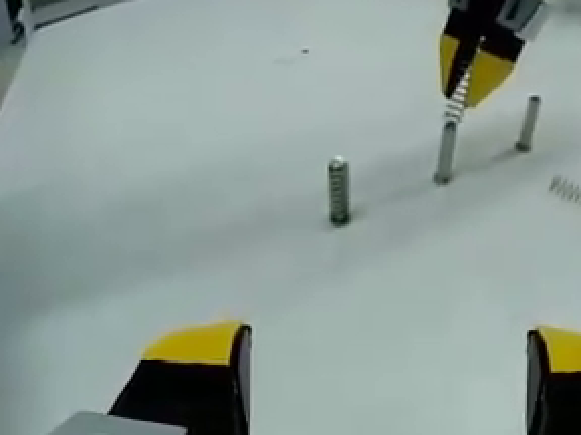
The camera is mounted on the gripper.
Query: does the spot at pixel x=49, y=170 sit further than 270 mm away from the lens
A) Yes
B) No
Result: A) Yes
Query: Which object lies further away from the lens, the spot at pixel x=253, y=198 or the spot at pixel x=299, y=63?
A) the spot at pixel x=299, y=63
B) the spot at pixel x=253, y=198
Result: A) the spot at pixel x=299, y=63
Query: Estimate depth: the spot at pixel x=545, y=240.
A) 159 mm
B) 291 mm
Result: B) 291 mm
Query: The spot at pixel x=148, y=43 and the spot at pixel x=509, y=178: which is further from the camera?
A) the spot at pixel x=509, y=178
B) the spot at pixel x=148, y=43
Result: B) the spot at pixel x=148, y=43
Query: What's the distance from my viewpoint to the spot at pixel x=188, y=349?
A) 41 mm
B) 97 mm
C) 63 mm
D) 150 mm
Result: B) 97 mm
Query: Give the 3D distance separating the spot at pixel x=49, y=170 and the spot at pixel x=253, y=198.
A) 128 mm
B) 259 mm
Result: B) 259 mm
